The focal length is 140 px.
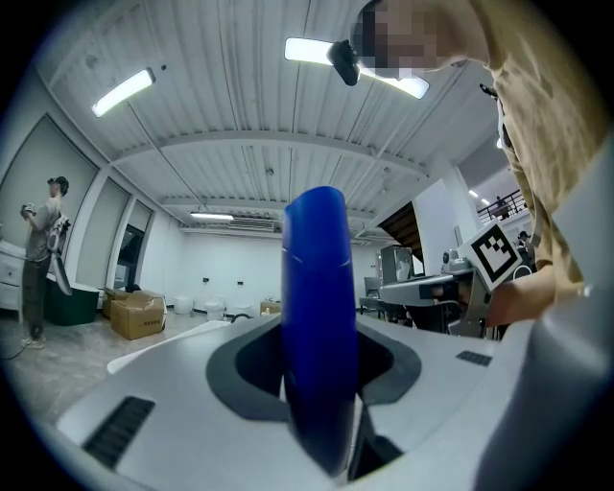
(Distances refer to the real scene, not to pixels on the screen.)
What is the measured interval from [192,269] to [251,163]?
4006 mm

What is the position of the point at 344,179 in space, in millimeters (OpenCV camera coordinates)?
(650, -1194, 2489)

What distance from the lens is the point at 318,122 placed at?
57.17 inches

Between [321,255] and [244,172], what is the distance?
278.8cm

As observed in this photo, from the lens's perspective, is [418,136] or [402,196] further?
[402,196]

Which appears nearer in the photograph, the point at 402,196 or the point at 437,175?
the point at 437,175

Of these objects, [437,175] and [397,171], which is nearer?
[437,175]

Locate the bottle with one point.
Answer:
(319, 315)

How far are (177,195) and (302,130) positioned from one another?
11.061 feet

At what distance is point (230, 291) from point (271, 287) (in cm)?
129.0

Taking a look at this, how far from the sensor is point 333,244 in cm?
10.6

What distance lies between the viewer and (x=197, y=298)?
12.225ft

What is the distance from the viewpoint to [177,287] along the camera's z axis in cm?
364.1

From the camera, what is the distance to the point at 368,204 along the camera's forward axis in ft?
10.484

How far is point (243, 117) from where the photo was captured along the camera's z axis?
1336mm

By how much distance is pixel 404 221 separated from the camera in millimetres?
3215

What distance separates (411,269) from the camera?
2881 mm

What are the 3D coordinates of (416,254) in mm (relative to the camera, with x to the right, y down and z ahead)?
(3030, 282, 3543)
